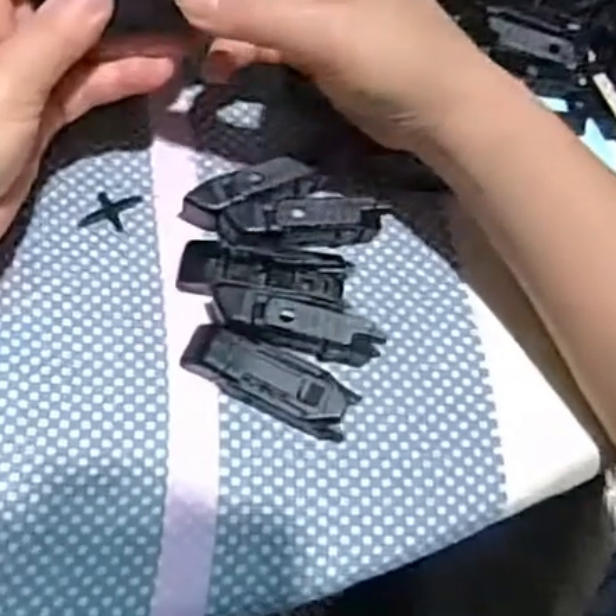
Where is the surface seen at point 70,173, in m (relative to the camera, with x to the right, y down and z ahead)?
(-0.102, -0.058, 0.349)

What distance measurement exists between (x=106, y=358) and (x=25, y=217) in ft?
0.237

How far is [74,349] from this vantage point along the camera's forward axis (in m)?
0.320

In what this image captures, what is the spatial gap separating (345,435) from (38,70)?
0.553 feet

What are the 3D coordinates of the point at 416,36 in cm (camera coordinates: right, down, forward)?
(3.6, -9.2, 28.1)

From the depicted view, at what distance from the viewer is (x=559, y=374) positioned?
0.329 m

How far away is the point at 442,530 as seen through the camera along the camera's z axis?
1.017 feet

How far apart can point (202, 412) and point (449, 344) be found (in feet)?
0.332

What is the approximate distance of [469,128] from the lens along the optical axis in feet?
0.944

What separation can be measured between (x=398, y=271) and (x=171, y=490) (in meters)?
0.126

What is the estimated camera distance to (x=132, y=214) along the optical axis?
1.128ft

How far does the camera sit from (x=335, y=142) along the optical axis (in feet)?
1.183

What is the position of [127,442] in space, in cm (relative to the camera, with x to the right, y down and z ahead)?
(-6.7, 4.9, 30.8)

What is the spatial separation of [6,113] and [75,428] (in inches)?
4.69

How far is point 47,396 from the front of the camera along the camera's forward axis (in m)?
0.311

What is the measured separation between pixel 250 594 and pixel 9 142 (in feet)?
0.564

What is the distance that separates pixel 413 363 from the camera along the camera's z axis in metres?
0.332

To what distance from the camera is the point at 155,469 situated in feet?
1.003
